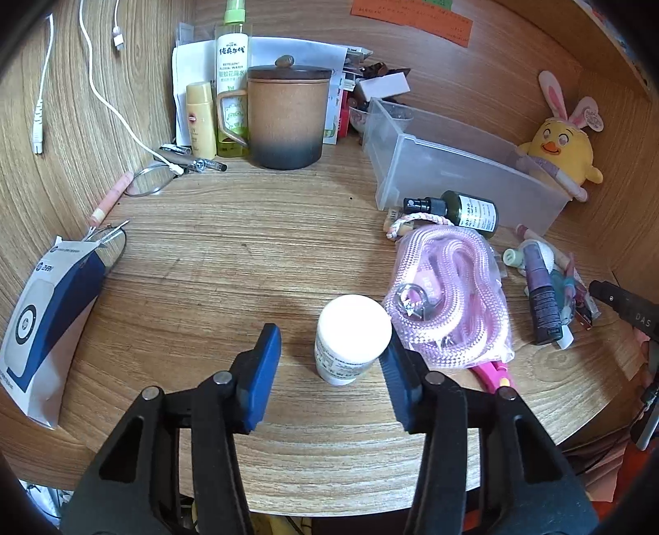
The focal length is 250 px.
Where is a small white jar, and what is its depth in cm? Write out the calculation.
Position in the image: (352, 338)
Endpoints: (320, 313), (373, 362)
Span in the image = sqrt((373 - 320)^2 + (362 - 313)^2) = 72 px
True span: about 2.8 cm
Depth = focal length * true span / span in the image = 250 * 2.8 / 72 = 9.7 cm
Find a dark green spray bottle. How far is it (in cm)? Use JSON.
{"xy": [457, 208], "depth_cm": 19.3}
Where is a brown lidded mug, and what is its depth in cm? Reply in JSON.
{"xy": [288, 115], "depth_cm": 21.3}
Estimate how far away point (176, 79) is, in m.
0.203
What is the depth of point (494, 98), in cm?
33.0
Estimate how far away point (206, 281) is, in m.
0.158
